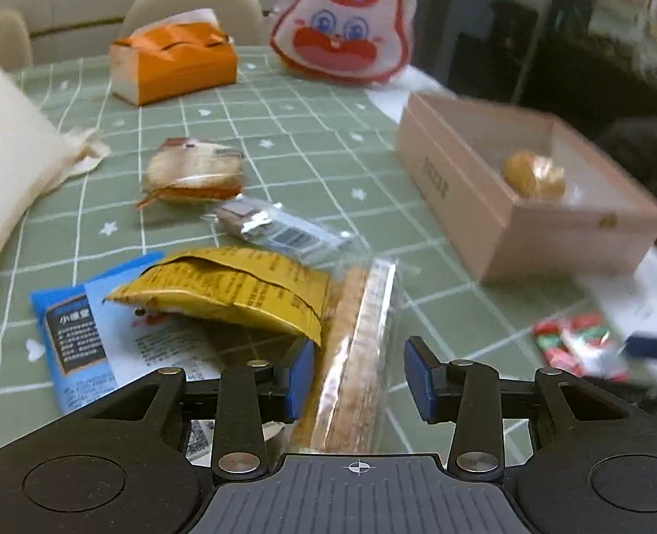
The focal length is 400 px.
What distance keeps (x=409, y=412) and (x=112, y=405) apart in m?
0.150

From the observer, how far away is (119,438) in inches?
2.55

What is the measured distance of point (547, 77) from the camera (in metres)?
1.863

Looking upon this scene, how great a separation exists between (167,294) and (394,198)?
8.61 inches

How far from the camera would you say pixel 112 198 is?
11.21 inches

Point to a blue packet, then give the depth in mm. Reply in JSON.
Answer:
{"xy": [70, 328], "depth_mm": 176}

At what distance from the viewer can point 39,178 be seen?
259mm

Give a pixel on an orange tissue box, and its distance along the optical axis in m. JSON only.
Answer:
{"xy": [173, 63], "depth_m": 0.412}

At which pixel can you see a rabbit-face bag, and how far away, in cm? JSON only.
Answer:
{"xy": [345, 26], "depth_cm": 49.5}

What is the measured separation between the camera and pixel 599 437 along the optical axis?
59 mm

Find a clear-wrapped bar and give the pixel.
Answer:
(270, 225)

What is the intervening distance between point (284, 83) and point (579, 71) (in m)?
1.935

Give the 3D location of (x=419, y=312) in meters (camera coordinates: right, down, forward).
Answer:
(0.055, 0.028, 0.241)

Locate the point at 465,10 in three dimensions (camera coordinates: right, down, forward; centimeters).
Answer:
(97.4, -187.3, 240.2)

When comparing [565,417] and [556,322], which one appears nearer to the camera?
[565,417]

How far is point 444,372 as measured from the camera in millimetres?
104

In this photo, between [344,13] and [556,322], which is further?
[344,13]

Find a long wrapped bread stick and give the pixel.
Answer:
(356, 360)

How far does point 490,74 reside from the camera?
203.4 cm

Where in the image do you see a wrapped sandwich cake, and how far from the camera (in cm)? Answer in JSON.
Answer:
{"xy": [194, 171], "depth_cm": 28.5}

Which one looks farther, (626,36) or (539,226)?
(626,36)

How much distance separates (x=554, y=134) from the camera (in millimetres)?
411

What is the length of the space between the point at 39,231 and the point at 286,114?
11.87 inches
